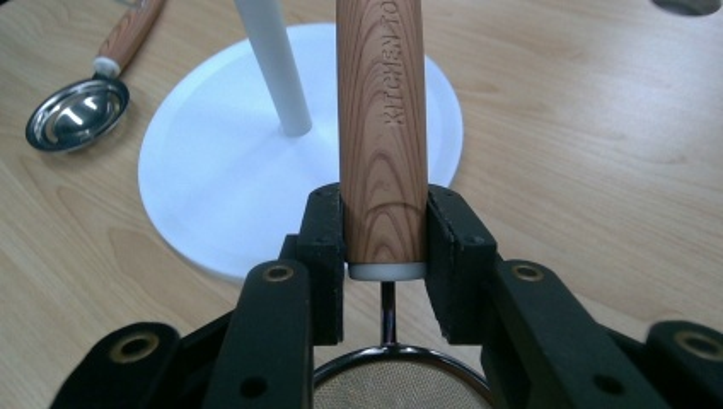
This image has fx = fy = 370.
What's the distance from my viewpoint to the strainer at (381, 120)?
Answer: I'd estimate 9.4cm.
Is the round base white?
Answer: Yes, it is white
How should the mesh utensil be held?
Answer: Firmly by its handle
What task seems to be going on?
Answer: The gripper seems to be moving a kitchen utensil near a white stand.
